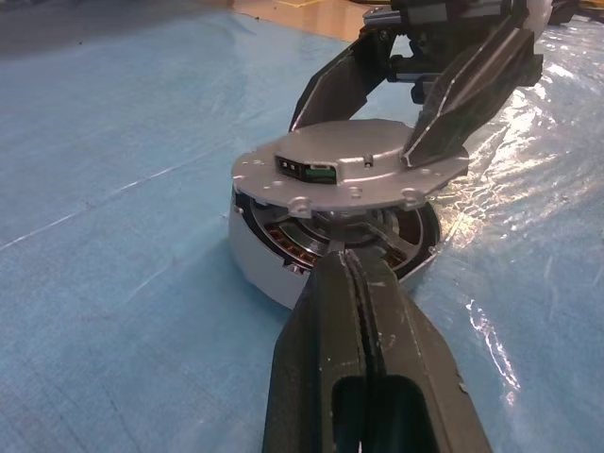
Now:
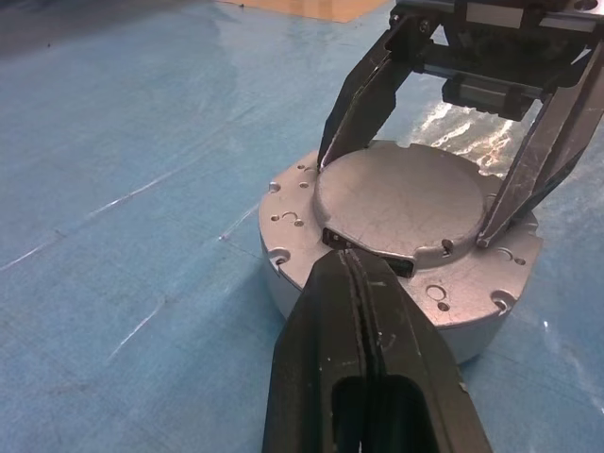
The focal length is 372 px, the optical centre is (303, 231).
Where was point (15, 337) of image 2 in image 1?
[54, 278]
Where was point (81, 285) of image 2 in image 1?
[106, 245]
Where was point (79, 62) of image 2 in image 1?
[108, 61]
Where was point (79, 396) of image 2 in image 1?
[104, 323]
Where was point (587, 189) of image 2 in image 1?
[534, 202]
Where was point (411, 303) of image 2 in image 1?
on the gripper
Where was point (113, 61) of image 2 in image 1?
[138, 62]
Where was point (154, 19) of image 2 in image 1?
[176, 25]
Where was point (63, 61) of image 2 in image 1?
[93, 59]
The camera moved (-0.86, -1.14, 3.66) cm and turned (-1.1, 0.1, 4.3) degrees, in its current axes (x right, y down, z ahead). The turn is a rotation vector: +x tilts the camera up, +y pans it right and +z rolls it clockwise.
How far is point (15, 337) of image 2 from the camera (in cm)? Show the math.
In image 1: (54, 278)
Lens distortion: too large to triangulate
Estimated depth: about 13.3 cm
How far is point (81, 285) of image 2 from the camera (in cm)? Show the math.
In image 1: (106, 245)
Lens distortion: small
Corrected for the turn = (106, 245) rotated by (1.1, -0.1, -4.3) degrees = (107, 253)
Parallax in y = 253 - 285 = -32 px
Pixels from centre = 253 - 231 = 22 px
Depth = (focal length * move down - pixels from centre * move ahead) / parallax = (372 * (-1.14) - 22 * 3.66) / (-32) = (-424.08 - 80.52) / (-32) = -504.6 / (-32) = 15.8 cm
